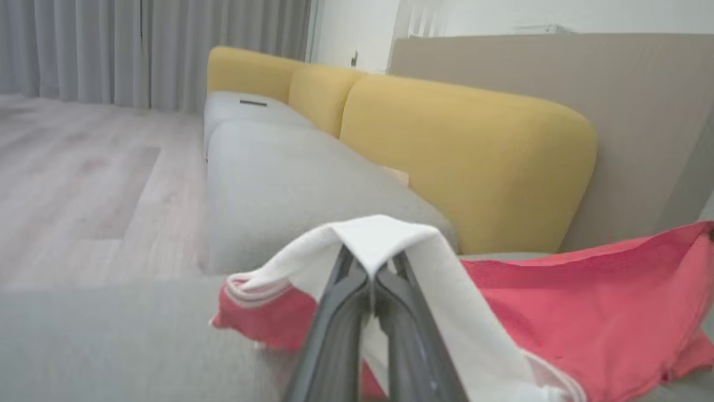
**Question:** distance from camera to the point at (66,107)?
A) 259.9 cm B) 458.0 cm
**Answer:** A) 259.9 cm

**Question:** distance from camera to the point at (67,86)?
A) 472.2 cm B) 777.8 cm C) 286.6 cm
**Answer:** C) 286.6 cm

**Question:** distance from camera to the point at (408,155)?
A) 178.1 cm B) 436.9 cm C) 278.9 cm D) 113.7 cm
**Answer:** D) 113.7 cm

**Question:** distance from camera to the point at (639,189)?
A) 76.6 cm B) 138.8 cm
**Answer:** A) 76.6 cm

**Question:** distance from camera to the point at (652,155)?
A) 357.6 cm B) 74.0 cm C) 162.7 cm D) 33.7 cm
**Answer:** B) 74.0 cm

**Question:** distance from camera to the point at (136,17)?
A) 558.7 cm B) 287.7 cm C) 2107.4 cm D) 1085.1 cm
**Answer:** B) 287.7 cm

